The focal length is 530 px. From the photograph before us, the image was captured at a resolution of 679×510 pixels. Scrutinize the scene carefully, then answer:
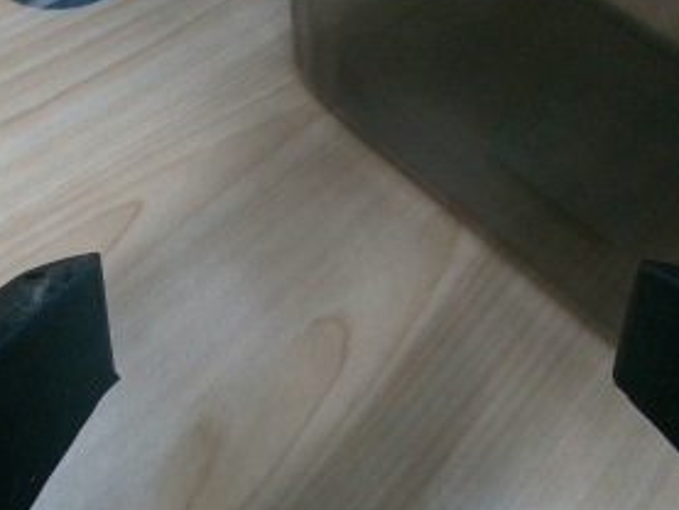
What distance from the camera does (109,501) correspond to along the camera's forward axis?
114 millimetres

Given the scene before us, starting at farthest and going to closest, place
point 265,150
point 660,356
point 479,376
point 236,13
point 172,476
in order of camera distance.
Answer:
point 236,13
point 265,150
point 479,376
point 172,476
point 660,356

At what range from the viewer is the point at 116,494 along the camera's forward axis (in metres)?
0.12

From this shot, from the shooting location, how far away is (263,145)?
0.537 feet

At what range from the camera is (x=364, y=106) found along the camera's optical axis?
0.16m

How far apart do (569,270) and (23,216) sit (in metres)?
0.15

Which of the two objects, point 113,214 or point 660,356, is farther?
point 113,214

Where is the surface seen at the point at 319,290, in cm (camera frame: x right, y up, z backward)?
(-0.5, -1.0, -14.4)

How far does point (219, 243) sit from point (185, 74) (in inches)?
2.55

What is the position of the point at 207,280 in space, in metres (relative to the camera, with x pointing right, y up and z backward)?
(-0.036, -0.007, -0.141)

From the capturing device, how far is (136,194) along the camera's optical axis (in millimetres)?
150

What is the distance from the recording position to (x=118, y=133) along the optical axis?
0.523 ft

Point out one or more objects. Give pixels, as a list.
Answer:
- box wall (552, 123)

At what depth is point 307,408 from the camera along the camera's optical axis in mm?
129

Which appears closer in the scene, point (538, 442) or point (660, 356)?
point (660, 356)

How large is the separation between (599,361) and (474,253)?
0.142 ft

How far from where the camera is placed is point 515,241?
152mm

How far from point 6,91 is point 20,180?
35 millimetres
